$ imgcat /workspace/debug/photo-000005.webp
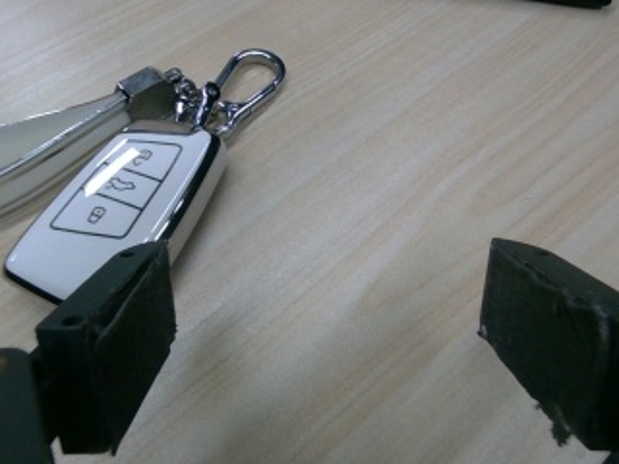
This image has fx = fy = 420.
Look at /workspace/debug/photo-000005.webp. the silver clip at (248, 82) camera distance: 0.158 metres
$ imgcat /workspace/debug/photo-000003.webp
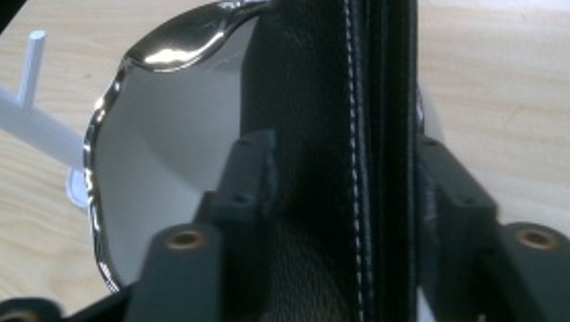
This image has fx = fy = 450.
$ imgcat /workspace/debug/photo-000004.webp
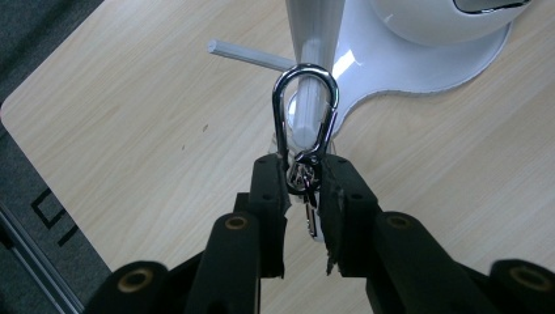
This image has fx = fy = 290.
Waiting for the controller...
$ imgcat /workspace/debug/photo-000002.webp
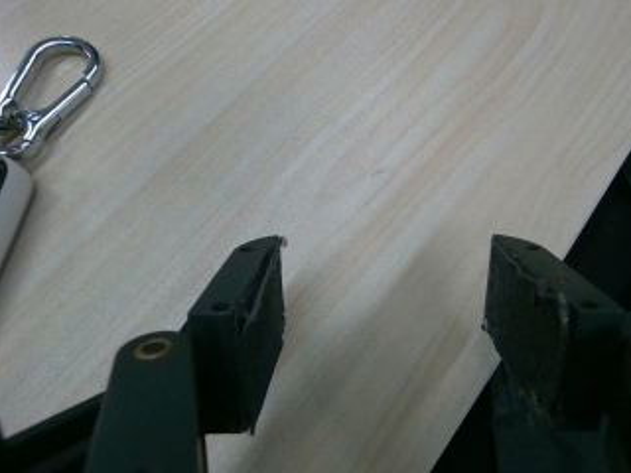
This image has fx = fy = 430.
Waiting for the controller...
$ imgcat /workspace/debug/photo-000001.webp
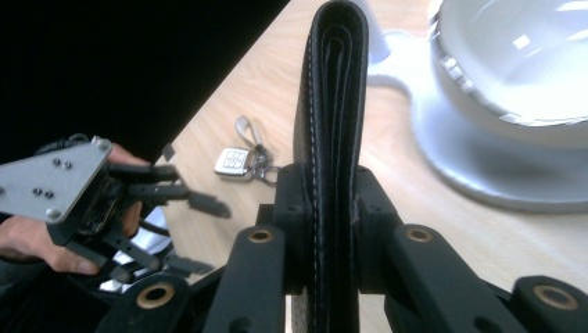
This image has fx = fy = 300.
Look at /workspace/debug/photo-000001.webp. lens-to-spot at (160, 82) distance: 0.564 metres
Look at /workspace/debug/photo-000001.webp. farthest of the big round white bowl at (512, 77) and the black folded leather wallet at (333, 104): the big round white bowl
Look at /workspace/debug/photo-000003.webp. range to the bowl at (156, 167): 0.203 metres
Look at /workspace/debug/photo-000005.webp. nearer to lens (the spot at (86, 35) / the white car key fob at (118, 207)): the white car key fob at (118, 207)
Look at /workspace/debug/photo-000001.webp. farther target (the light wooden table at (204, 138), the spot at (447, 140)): the light wooden table at (204, 138)
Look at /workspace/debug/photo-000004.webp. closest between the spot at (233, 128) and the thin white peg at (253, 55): the thin white peg at (253, 55)
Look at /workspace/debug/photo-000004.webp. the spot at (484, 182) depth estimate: 0.275 metres
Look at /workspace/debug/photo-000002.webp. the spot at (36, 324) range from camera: 0.118 metres
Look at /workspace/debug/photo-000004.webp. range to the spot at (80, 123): 0.336 metres
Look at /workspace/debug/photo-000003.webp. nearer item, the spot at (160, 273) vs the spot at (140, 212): the spot at (160, 273)
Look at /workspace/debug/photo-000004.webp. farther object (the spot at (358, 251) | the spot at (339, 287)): the spot at (339, 287)
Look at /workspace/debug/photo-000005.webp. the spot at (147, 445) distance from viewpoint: 0.105 metres
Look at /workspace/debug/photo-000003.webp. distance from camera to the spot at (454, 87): 0.237 metres
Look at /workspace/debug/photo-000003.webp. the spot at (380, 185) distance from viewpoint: 0.080 metres
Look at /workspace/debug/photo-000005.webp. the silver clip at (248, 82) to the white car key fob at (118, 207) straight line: 0.071 metres
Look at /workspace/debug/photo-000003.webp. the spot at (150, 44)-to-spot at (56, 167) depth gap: 0.189 metres
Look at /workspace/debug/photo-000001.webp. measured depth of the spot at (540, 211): 0.178 metres
